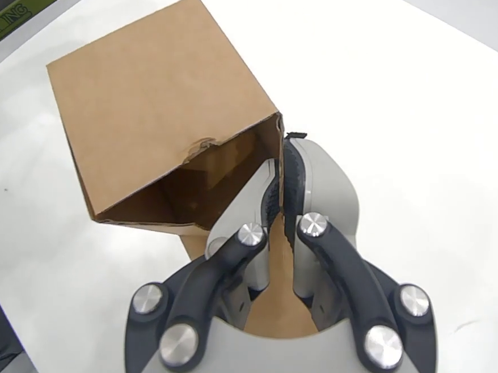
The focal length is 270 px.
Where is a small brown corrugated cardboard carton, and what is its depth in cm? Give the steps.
Location: (169, 124)
Opposite edges: (80, 180), (264, 91)
Size in the image = √((264 − 80)² + (180 − 91)²) = 204 px
Actual size ≈ 7.7 cm
Distance = focal length × actual size / size in the image = 270 × 7.7 / 204 = 10.2 cm
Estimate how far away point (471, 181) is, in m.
0.27
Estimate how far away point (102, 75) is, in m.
0.12
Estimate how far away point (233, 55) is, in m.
0.12
